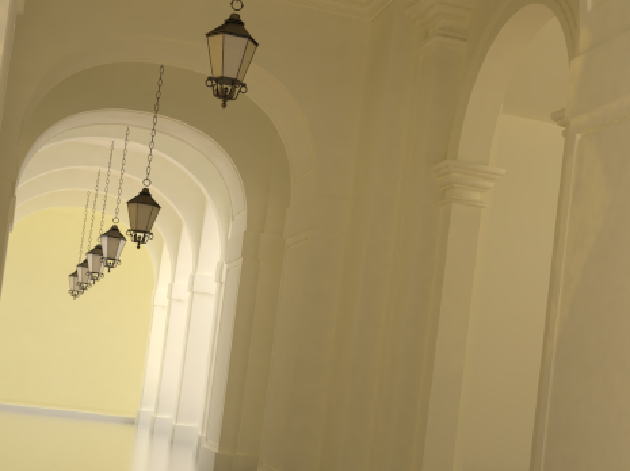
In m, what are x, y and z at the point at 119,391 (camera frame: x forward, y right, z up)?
(40.24, -6.59, -5.32)

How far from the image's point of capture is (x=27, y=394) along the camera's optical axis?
39502 mm

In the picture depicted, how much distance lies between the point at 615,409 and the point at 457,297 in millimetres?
6213

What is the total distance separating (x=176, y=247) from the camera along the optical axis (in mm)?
31913

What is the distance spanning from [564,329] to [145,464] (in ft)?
44.8

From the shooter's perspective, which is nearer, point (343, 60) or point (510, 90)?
point (343, 60)

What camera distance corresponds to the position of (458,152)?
1302cm

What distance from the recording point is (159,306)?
116 ft

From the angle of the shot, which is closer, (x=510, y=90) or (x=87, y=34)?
(x=87, y=34)

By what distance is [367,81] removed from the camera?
15.0 m

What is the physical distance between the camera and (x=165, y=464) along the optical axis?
20549 millimetres

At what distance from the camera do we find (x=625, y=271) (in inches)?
272

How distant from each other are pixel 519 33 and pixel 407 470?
16.0 feet

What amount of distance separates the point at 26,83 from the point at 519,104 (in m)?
8.82

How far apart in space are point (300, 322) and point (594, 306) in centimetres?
770

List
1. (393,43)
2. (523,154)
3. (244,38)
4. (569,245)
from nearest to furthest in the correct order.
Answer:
(569,245)
(244,38)
(393,43)
(523,154)

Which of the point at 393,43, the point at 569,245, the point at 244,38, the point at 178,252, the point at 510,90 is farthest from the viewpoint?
the point at 178,252

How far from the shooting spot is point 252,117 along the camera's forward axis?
19.4 metres

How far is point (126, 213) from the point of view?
35.5 metres

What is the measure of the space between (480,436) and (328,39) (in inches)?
315

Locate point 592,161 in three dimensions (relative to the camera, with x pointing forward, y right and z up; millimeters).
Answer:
(7564, 1779, 469)

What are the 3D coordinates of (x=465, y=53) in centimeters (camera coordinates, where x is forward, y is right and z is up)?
(1357, 171, 206)

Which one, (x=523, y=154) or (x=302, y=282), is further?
(x=523, y=154)
